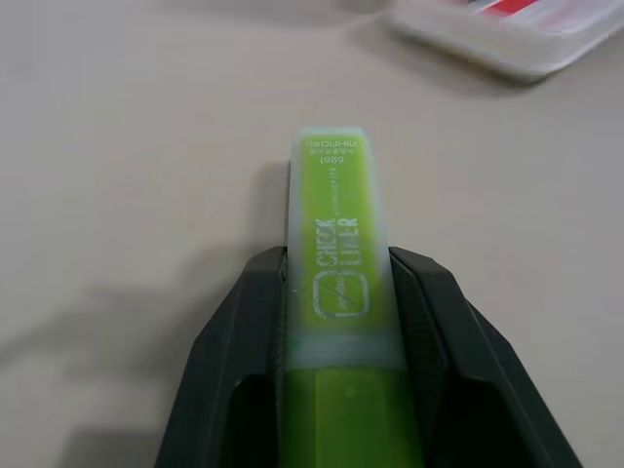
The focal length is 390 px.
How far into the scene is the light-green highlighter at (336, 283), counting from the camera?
Relative to the camera, the light-green highlighter at (336, 283) sits at a depth of 8.7 centimetres.
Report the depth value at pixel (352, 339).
Seen from the camera, pixel (352, 339) lies at a depth of 7.8 centimetres.
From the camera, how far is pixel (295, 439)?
The z-distance from the camera to pixel (295, 439) is 6.9 centimetres.
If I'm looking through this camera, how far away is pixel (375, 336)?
Pixel (375, 336) is at a depth of 7.9 centimetres.
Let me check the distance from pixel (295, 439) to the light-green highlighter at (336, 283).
The light-green highlighter at (336, 283) lies at a distance from pixel (295, 439) of about 3.3 centimetres.
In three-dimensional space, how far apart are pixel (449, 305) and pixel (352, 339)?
Pixel (352, 339) lies at a distance from pixel (449, 305) of about 2.1 centimetres.
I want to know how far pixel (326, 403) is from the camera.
Pixel (326, 403) is at a depth of 7.1 centimetres.
